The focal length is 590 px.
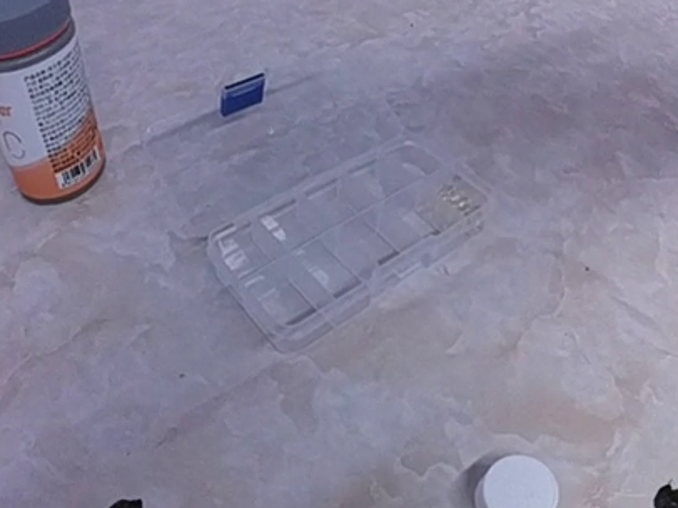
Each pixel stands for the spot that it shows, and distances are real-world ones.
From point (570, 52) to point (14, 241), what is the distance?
0.40 meters

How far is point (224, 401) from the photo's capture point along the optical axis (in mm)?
222

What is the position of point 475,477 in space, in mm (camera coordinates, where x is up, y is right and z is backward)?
(-83, 49, -205)

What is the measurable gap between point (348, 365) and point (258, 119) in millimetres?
166

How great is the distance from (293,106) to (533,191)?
149mm

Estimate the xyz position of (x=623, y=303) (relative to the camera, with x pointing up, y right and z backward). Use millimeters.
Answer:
(-24, 135, -259)

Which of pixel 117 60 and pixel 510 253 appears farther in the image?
pixel 117 60

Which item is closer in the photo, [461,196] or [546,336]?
[546,336]

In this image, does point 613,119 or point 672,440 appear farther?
point 613,119

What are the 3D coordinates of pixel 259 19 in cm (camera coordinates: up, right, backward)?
(17.5, -6.2, -41.8)

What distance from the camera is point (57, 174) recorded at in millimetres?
271

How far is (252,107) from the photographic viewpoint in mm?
342

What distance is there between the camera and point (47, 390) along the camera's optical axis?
220 millimetres

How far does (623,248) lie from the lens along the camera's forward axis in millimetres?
282

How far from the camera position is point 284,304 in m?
0.25

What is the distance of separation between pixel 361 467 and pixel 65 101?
205mm

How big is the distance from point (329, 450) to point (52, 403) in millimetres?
113

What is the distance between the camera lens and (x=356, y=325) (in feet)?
0.81

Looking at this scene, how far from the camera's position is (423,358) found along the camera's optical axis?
23.8 centimetres

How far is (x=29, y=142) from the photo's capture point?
25.3cm

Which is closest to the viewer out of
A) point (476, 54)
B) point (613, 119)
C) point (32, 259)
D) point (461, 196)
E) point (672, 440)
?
point (672, 440)

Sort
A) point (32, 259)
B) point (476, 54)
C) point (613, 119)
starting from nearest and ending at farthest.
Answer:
1. point (32, 259)
2. point (613, 119)
3. point (476, 54)

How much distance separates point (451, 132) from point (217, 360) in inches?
7.52
